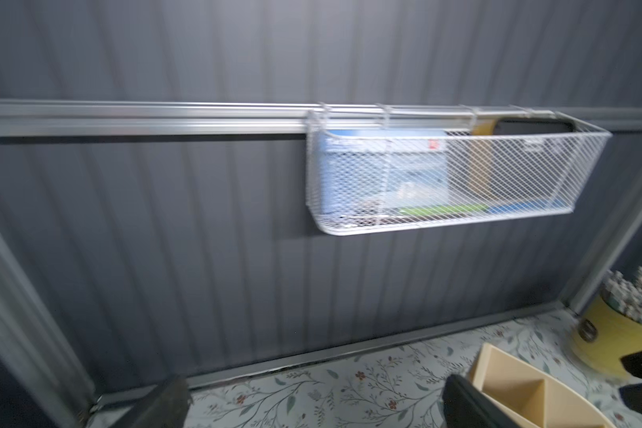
How far in front of the end effector tip, along its axis, is the metal rail at (143, 115)? Tell me briefly.
Answer:
I'd say 26.7 cm.
I want to know the distance between the gripper fingertips and the beige organizer at (540, 402). Tell me briefly.
Answer:
The beige organizer at (540, 402) is 27.8 cm away.
how much do we shift the wrist sideways to center the fingers on the metal rail at (143, 115)
Tell me briefly.
Answer:
19.3 cm left to line up with the metal rail at (143, 115).
